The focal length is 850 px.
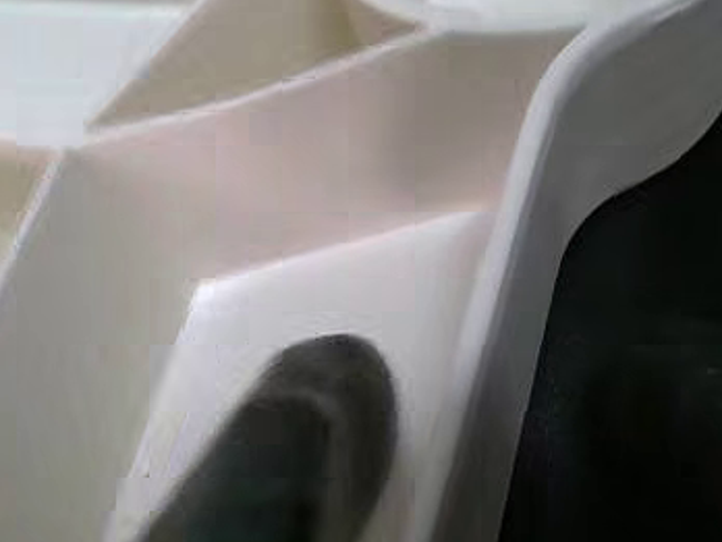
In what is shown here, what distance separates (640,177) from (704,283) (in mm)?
27

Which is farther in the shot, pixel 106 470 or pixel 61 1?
pixel 61 1

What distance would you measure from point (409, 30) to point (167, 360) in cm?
6.7

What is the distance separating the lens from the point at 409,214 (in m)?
0.130

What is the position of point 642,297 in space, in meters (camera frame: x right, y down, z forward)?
(0.041, 0.004, 0.121)

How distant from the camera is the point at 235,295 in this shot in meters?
0.139

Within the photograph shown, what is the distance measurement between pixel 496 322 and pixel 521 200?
0.053 feet

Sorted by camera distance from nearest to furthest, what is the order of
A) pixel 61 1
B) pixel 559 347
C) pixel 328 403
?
pixel 328 403 < pixel 559 347 < pixel 61 1

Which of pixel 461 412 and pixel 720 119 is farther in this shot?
pixel 720 119

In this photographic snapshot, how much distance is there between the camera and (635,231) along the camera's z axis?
12.5 centimetres

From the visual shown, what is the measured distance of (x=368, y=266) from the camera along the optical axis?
5.10 inches

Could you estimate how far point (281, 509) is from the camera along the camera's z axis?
0.062 m

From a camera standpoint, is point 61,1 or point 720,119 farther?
point 61,1

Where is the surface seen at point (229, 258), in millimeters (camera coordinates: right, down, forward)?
(-21, -2, 140)

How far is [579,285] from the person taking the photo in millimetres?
123

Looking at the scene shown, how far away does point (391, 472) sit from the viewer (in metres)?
0.086

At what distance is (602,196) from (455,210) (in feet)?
0.082

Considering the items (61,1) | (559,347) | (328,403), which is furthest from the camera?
(61,1)

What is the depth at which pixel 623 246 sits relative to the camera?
0.409 ft

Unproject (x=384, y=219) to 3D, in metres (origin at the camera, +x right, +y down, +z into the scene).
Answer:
(0.004, -0.008, 0.132)

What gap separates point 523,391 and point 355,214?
4.8cm

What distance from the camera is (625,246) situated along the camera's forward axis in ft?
0.409
